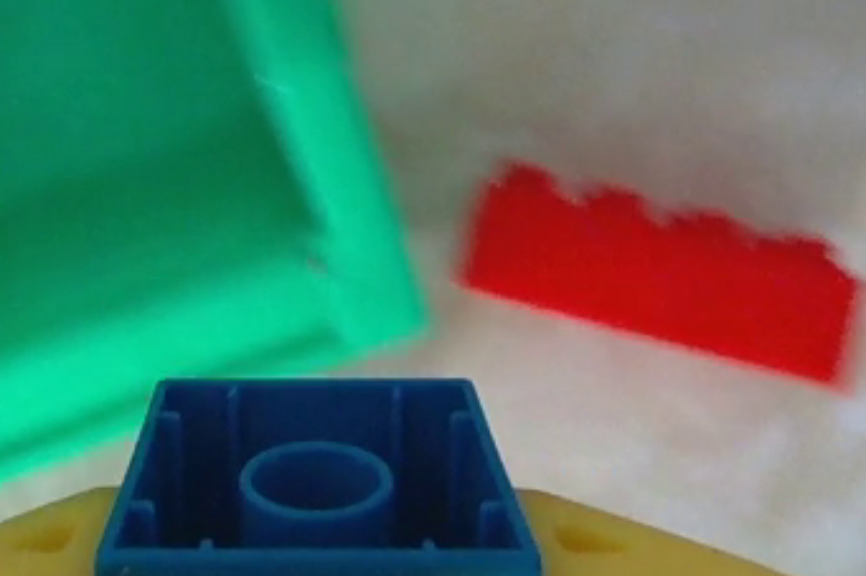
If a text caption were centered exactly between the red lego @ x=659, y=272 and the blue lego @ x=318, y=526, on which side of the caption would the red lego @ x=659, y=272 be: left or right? right
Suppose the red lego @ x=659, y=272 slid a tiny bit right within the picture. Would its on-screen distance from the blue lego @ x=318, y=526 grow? yes
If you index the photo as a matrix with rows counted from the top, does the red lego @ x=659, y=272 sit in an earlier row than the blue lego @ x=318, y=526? yes
